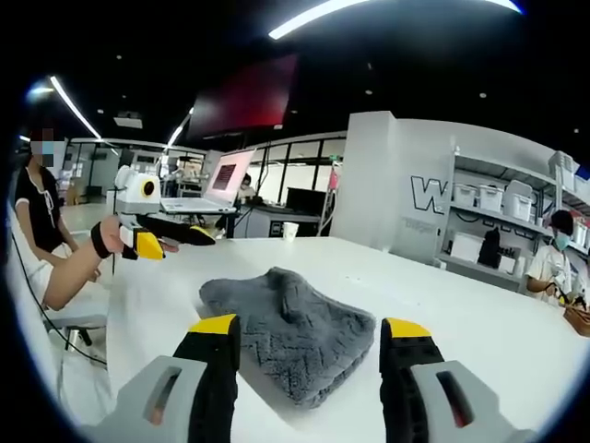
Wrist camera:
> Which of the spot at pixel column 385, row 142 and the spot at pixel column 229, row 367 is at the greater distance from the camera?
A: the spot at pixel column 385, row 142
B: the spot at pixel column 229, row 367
A
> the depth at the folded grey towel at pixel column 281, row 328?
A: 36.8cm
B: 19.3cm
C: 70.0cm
B
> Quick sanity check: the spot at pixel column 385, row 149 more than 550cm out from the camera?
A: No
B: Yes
A
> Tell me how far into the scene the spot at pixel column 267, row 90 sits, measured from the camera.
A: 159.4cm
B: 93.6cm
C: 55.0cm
C
